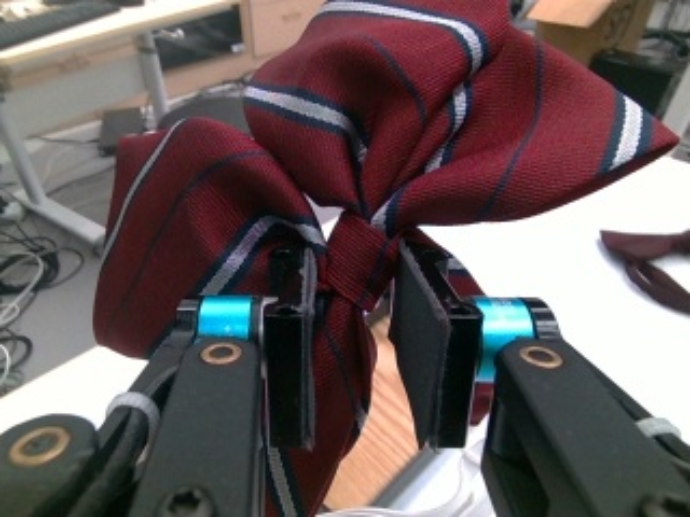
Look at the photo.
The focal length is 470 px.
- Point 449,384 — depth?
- ~7.7 centimetres.
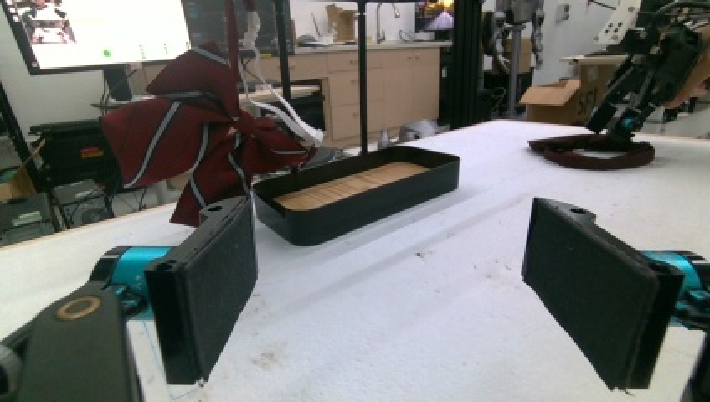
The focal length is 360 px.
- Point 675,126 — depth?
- ~181.1 centimetres.
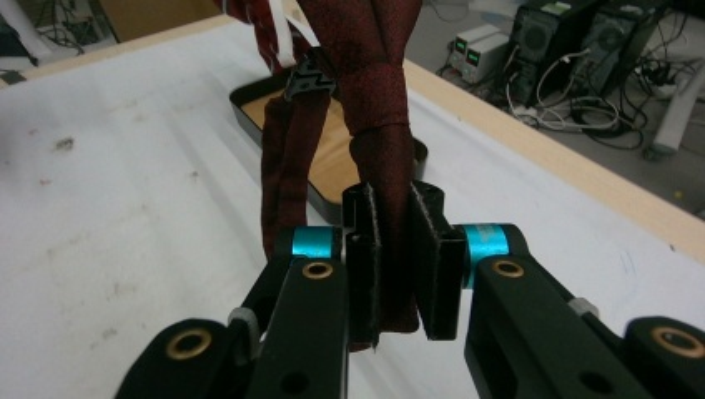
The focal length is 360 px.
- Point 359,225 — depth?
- ~8.6 centimetres.
